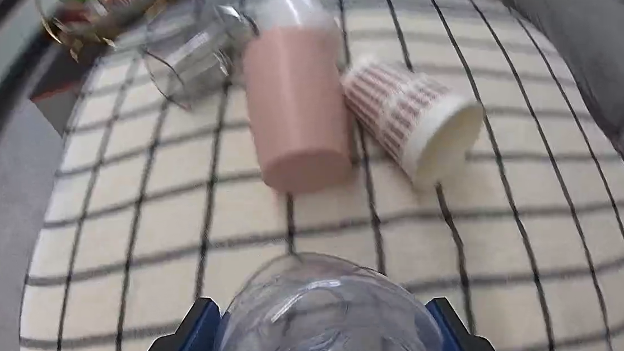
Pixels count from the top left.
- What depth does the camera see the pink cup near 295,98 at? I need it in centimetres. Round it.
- Its depth is about 21cm.
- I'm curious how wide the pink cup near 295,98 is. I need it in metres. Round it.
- I'd say 0.06m.
